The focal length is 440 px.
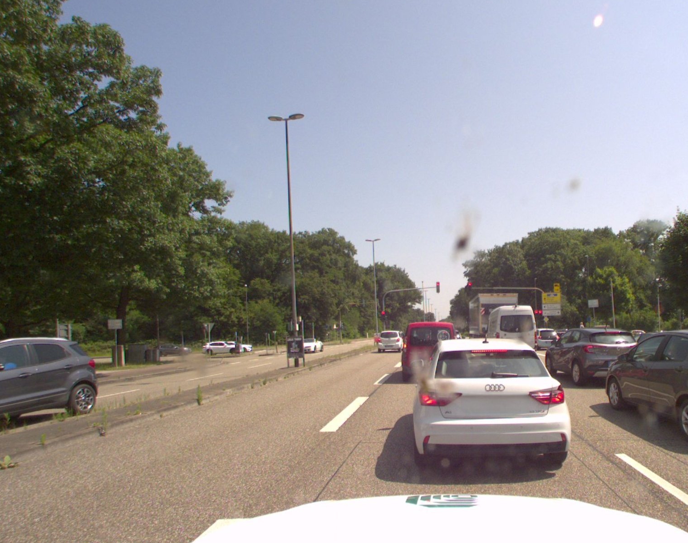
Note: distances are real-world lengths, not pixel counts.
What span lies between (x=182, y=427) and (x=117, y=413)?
5.45 ft

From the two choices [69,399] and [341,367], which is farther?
[341,367]

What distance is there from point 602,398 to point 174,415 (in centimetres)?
852

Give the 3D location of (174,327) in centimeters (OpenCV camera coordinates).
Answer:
(-2644, 948, 7844)

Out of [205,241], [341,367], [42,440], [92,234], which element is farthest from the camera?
[205,241]

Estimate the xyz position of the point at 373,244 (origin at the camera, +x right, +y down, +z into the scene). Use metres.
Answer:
(3.28, -2.53, 43.69)

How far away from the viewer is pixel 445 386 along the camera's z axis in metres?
4.35

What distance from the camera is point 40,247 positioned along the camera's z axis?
20.5 metres

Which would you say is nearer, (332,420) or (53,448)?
(53,448)

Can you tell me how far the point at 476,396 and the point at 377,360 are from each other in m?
18.4

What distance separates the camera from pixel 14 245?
783 inches

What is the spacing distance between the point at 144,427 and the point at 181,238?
16.9 m

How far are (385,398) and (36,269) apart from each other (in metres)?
17.5

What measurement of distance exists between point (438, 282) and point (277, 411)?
130ft

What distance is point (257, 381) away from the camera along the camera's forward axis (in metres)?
13.1

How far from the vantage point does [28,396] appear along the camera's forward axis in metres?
9.12

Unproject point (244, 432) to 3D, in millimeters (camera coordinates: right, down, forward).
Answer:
(-1456, 2460, 6989)

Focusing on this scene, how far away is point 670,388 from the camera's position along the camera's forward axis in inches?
205

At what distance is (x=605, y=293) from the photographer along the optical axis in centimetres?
4174

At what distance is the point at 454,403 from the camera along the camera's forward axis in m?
4.30

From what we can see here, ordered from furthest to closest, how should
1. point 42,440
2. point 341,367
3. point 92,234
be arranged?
point 92,234
point 341,367
point 42,440

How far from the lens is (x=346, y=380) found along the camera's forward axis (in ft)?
44.3

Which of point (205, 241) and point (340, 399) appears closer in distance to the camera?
point (340, 399)
